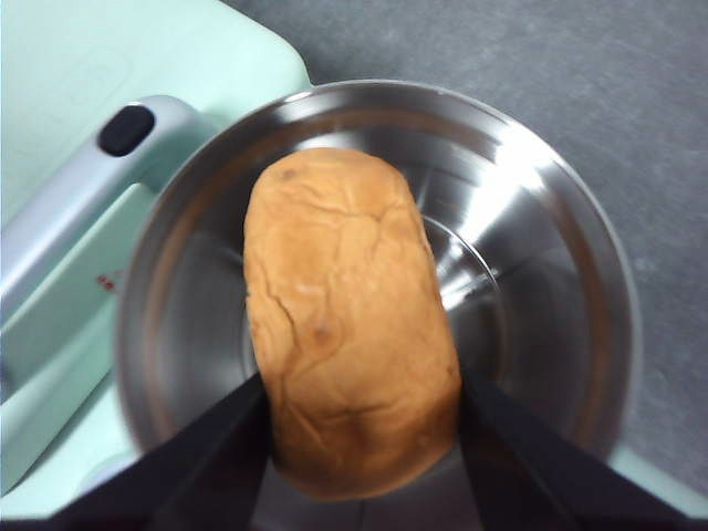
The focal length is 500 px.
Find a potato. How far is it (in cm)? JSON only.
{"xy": [350, 320], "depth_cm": 10.5}
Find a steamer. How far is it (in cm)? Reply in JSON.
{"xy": [553, 320], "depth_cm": 16.2}
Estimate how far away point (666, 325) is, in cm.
28.1
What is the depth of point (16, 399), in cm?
19.7
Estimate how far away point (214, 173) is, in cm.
16.4
